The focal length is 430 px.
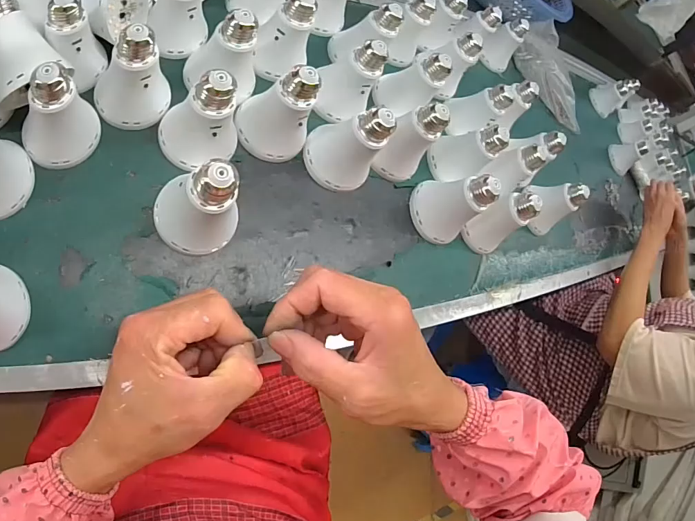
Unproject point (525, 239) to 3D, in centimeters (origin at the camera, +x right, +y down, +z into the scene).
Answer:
(23.3, -2.3, 51.4)

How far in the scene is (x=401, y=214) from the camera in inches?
16.51

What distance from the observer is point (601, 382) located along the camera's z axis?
662 mm

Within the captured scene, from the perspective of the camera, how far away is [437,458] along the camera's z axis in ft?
1.134

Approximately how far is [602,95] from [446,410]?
2.798 feet

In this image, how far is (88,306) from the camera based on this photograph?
26.3 centimetres

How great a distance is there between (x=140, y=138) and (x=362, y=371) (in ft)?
0.808

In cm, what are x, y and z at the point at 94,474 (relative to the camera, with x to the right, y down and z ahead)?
(-13.4, 12.6, 18.7)

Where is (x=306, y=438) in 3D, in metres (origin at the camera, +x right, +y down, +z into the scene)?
(-0.037, 0.205, 0.462)

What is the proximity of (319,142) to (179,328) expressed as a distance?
21.7 cm

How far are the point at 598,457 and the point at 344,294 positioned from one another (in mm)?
773

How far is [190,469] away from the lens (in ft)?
1.162

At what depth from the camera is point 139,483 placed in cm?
31.9

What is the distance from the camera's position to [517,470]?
27.3 cm

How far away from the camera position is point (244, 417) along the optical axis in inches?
16.97

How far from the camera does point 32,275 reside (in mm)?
245

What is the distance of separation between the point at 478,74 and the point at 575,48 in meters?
0.761

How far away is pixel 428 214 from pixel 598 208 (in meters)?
0.441
